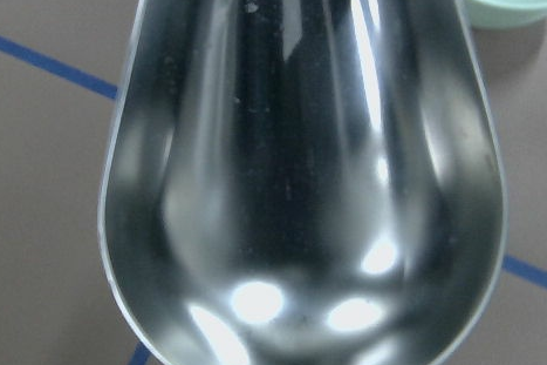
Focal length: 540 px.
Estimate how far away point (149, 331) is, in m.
0.150
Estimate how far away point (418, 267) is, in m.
0.161
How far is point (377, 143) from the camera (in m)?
0.168
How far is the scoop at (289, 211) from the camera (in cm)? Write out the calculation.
Real size ≈ 12.4 cm
Opposite edges: (100, 211), (504, 211)
Size in the image = 504 - 100 = 404 px
Depth = focal length · real size / size in the image = 540 · 12.4 / 404 = 16.6 cm
